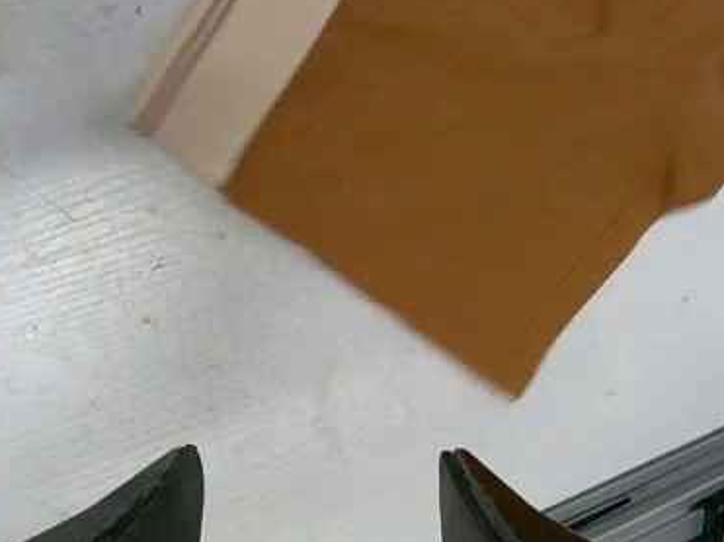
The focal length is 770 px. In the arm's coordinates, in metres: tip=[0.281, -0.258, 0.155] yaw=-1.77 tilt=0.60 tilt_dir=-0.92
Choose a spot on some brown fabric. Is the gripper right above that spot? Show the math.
Brown fabric: at (516, 90)
Spot straight below the gripper: (175, 261)
Error right in the image ≈ 0.129 m
Error up in the image ≈ 0.052 m
Image right, in the arm's axes = (cos(yaw), sin(yaw)) = (cos(-1.77), sin(-1.77)) = (-0.198, -0.980)
Image up, in the arm's axes = (-sin(yaw), cos(yaw)) = (0.980, -0.198)
Move = error right * image right + error up * image up = 0.129 * (-0.198, -0.980) + 0.052 * (0.980, -0.198) = (0.025, -0.137) m
Goal = tip + move = (0.281, -0.258) + (0.025, -0.137) = (0.306, -0.395) m
Distance to move = sqrt(0.025^2 + (-0.137)^2) = 0.139 m
Lined up (within 0.02 m)? 0.139 >= 0.02, so no
